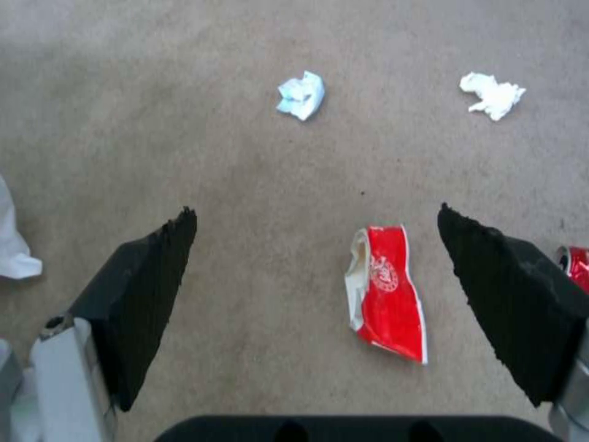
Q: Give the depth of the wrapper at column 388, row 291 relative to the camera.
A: Close to 389 mm.
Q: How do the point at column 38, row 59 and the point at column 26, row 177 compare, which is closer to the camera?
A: The point at column 26, row 177, I think.
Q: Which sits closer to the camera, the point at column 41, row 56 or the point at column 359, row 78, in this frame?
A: It's the point at column 359, row 78.
